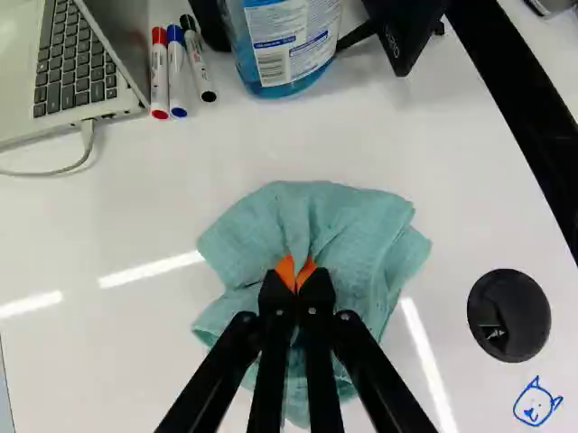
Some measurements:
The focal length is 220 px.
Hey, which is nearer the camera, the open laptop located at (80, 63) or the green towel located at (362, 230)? the green towel
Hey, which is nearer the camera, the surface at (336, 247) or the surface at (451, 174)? the surface at (336, 247)
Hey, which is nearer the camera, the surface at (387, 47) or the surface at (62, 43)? the surface at (387, 47)
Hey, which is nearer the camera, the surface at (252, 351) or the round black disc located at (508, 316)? the surface at (252, 351)
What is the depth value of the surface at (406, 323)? 209 mm
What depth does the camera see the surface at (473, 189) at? 234 mm
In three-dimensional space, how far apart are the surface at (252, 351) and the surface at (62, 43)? 425 mm
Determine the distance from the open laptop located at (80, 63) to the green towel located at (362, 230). 377 mm
